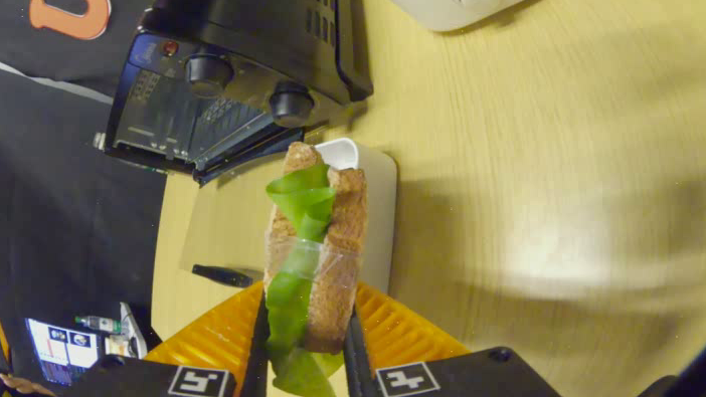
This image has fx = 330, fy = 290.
In camera coordinates, the spot at [243, 183] has a depth of 16.1 in.
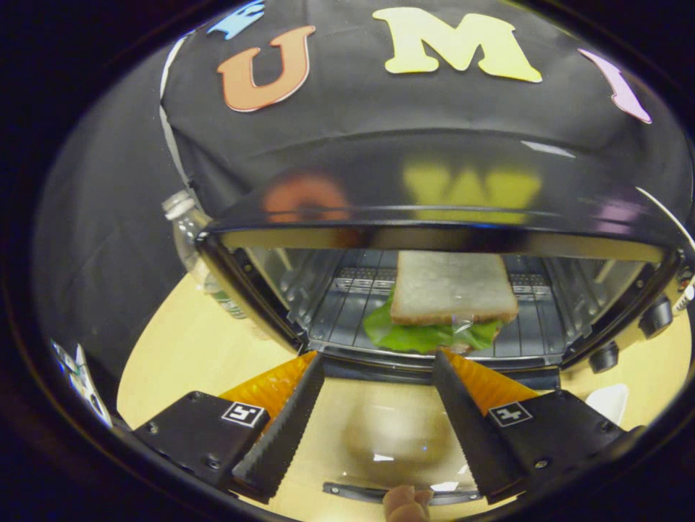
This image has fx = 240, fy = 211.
In camera coordinates, the spot at [293, 415] has a depth of 3.1 in.
